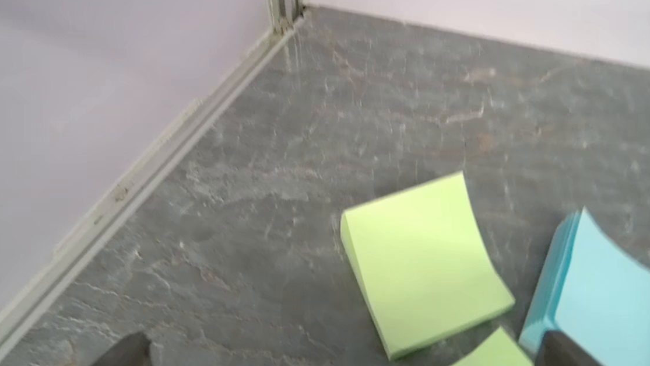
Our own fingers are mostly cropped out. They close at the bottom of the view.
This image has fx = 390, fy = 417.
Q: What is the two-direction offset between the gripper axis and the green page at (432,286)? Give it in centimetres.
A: Go 5.5 cm right and 8.5 cm down.
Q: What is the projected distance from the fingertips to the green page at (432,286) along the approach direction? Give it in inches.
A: That'd be 3.9 in.
